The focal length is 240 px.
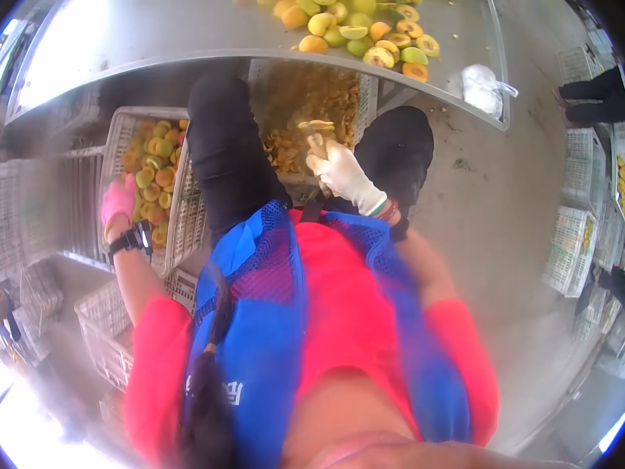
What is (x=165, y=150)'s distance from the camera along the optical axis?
0.645 m

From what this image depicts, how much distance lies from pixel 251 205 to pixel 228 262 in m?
0.142

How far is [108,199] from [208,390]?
427mm

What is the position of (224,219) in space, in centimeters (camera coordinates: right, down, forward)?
(-17.5, -3.1, 45.4)

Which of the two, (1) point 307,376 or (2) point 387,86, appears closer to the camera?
(1) point 307,376

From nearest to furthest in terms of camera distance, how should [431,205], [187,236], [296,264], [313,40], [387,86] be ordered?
1. [296,264]
2. [313,40]
3. [387,86]
4. [187,236]
5. [431,205]

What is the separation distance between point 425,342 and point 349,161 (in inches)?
10.94

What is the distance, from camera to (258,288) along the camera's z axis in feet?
0.815

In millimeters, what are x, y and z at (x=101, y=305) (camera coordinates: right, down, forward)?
(-710, 237, 546)

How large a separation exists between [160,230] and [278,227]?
2.063 feet

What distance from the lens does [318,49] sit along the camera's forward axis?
0.399 m

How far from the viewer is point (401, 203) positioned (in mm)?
485

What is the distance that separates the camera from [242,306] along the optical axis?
22.5cm

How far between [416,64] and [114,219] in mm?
689

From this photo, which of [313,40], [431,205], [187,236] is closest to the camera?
[313,40]

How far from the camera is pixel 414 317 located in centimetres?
25.0

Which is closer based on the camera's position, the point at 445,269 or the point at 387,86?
the point at 387,86

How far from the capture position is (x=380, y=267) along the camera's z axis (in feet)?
1.058

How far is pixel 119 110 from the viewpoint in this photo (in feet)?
1.771

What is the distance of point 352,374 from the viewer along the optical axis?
17.5cm

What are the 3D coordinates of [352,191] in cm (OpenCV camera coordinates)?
(6.2, -6.7, 36.5)

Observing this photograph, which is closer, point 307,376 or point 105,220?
point 307,376

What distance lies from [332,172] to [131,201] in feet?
1.276
